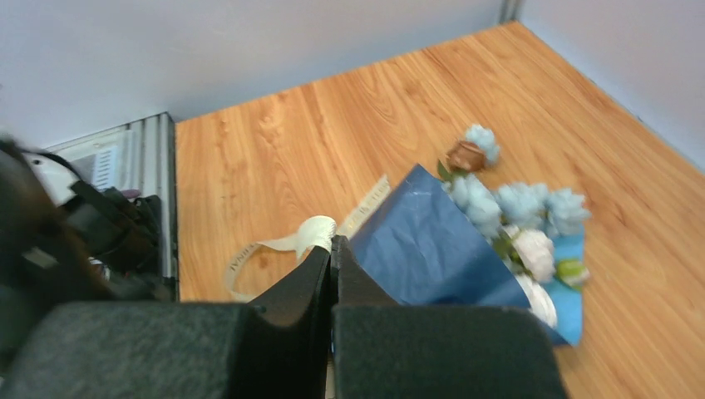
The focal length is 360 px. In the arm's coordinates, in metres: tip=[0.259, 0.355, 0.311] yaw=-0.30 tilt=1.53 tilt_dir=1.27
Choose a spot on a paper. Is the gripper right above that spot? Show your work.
Paper: pixel (424, 249)
Going straight down, the gripper lands at: (366, 382)
Gap right in the image ≈ 0.062 m
Gap up in the image ≈ 0.089 m
Image right, in the arm's axes = (cos(yaw), sin(yaw)) = (cos(-0.30), sin(-0.30)) = (0.955, -0.296)
Image up, in the arm's axes = (-sin(yaw), cos(yaw)) = (0.296, 0.955)
Move = gap right × image right + gap up × image up = 0.062 × (0.955, -0.296) + 0.089 × (0.296, 0.955) = (0.086, 0.067) m
Goal = tip + move = (0.259, 0.355) + (0.086, 0.067) = (0.345, 0.422) m
Length of the move = √(0.086² + 0.067²) = 0.109 m
Lined up (within 0.02 m)? 0.109 ≥ 0.02, so no
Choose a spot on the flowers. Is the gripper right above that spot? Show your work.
Flowers: pixel (524, 208)
Going straight down, the gripper lands at: (366, 382)
Gap right in the image ≈ 0.190 m
Gap up in the image ≈ 0.164 m
Image right, in the arm's axes = (cos(yaw), sin(yaw)) = (cos(-0.30), sin(-0.30)) = (0.955, -0.296)
Image up, in the arm's axes = (-sin(yaw), cos(yaw)) = (0.296, 0.955)
Move = gap right × image right + gap up × image up = 0.190 × (0.955, -0.296) + 0.164 × (0.296, 0.955) = (0.230, 0.100) m
Goal = tip + move = (0.259, 0.355) + (0.230, 0.100) = (0.489, 0.455) m
Length of the move = √(0.230² + 0.100²) = 0.251 m
Lined up (within 0.02 m)? 0.251 ≥ 0.02, so no
